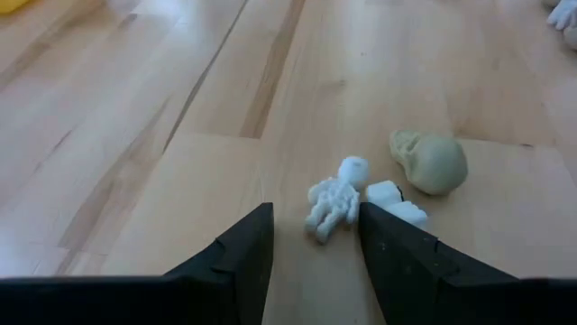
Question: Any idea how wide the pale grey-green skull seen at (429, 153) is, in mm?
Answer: roughly 27 mm

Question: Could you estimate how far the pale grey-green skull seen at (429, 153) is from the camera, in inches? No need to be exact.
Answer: Approximately 4 in.

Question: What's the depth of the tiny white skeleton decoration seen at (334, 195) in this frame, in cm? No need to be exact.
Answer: Its depth is about 11 cm.

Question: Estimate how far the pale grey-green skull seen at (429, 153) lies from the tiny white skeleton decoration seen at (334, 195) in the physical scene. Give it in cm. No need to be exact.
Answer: roughly 4 cm

